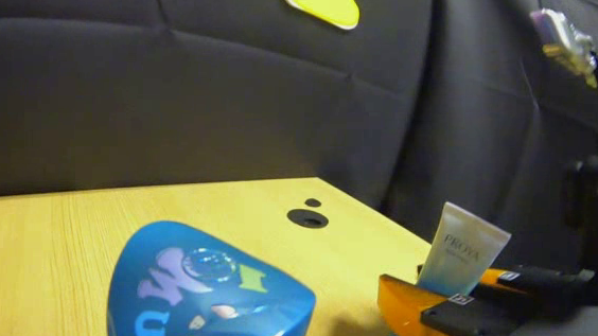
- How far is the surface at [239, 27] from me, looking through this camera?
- 37.5 centimeters
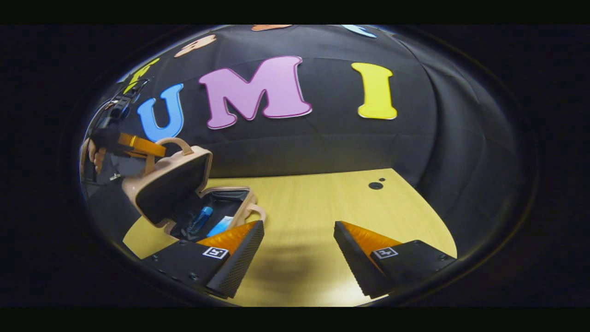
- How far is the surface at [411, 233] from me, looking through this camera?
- 25.3 centimeters
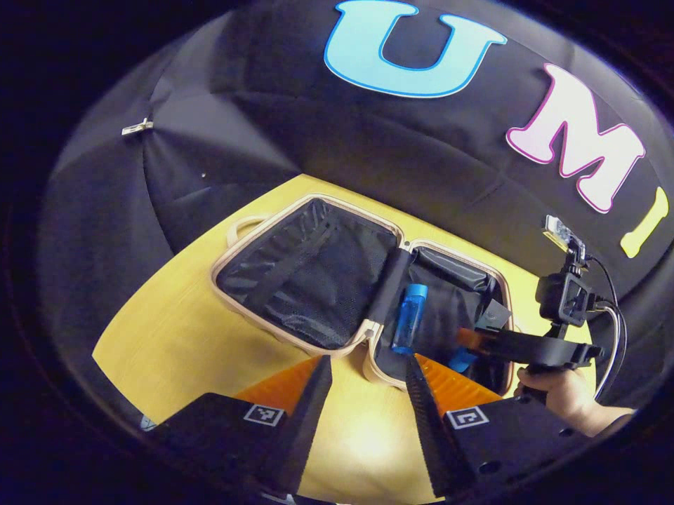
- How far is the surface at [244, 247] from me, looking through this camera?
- 33.0 centimeters
